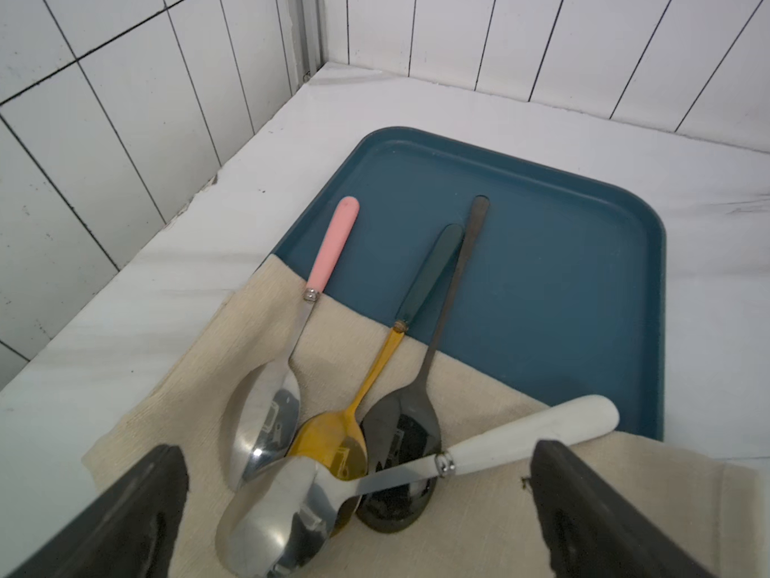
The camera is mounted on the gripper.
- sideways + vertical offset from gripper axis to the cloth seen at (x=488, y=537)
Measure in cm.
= right by 6.1, then down by 8.9
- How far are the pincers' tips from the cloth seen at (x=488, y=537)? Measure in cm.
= 11.2
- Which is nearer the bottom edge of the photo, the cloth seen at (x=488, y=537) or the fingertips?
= the cloth seen at (x=488, y=537)
